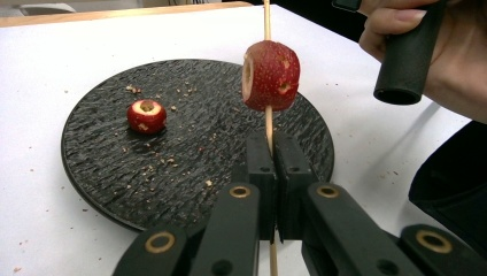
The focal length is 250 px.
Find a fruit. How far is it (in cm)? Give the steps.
Location: (271, 61)
Edges: (271, 41), (271, 106)
Apparent size = 106 - 41 = 65 px
Actual size ≈ 2.2 cm
Distance from the camera = focal length * actual size / apparent size = 250 * 2.2 / 65 = 8.5 cm
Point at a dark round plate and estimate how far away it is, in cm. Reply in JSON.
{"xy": [139, 175], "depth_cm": 16.7}
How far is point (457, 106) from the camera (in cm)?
13.9
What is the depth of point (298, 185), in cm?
7.5
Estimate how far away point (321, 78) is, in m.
0.344
